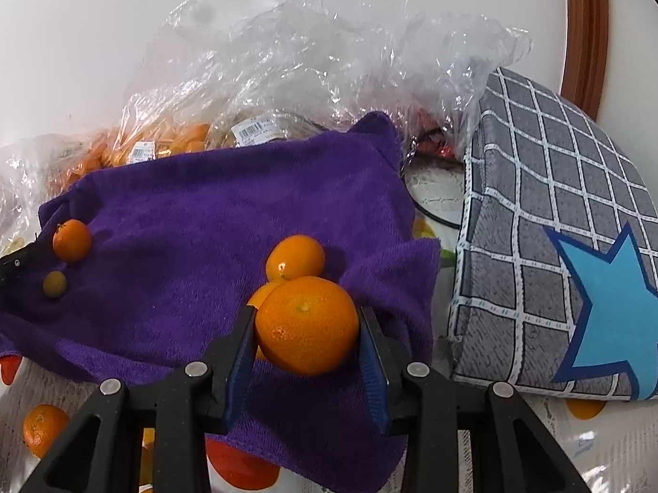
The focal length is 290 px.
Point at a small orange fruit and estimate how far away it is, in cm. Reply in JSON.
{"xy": [307, 320], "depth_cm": 10.0}
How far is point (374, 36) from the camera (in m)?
0.20
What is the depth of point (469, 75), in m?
0.18
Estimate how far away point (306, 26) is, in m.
0.25
